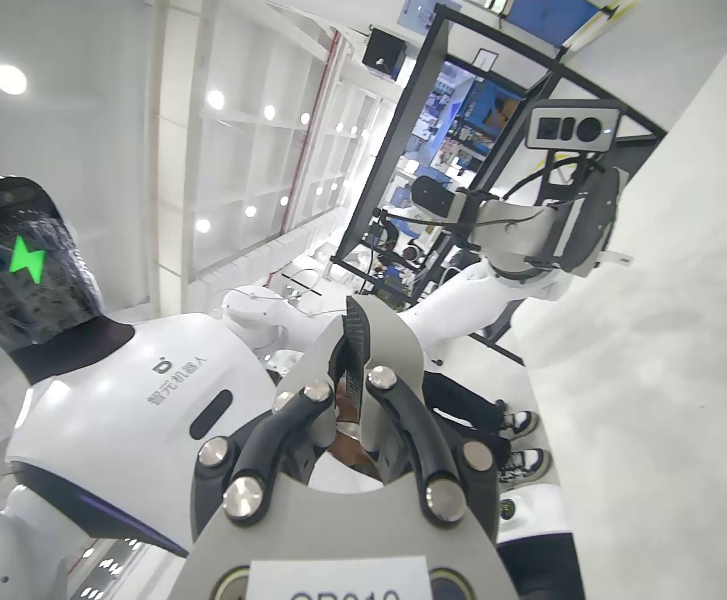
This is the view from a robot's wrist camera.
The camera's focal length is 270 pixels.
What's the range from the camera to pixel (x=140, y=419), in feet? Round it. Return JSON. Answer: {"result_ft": 1}
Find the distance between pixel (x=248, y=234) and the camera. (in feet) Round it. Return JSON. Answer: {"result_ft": 14}
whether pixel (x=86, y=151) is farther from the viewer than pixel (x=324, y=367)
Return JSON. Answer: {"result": true}
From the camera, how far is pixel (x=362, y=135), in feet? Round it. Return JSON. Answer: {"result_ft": 17}
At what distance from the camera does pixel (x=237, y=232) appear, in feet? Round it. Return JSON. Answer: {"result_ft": 14}
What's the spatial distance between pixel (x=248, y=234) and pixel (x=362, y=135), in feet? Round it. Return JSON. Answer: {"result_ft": 9}
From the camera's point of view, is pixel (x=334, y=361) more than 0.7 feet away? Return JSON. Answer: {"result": false}
